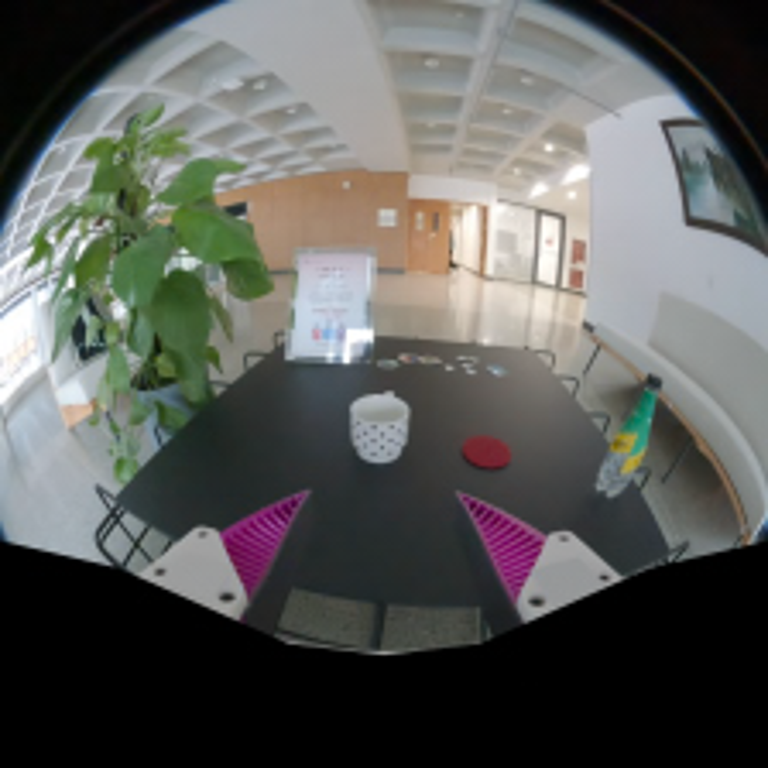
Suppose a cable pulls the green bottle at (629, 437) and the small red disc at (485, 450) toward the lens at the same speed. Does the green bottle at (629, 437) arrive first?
yes
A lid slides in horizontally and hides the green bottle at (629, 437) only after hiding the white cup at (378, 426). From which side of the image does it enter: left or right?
left
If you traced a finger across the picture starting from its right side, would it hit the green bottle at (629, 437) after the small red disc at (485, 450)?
no
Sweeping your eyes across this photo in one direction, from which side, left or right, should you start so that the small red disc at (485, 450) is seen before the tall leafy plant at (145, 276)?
right
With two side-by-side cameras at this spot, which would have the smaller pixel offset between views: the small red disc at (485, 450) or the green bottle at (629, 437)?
the small red disc
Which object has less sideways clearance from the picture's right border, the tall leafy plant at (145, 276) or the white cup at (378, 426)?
the white cup
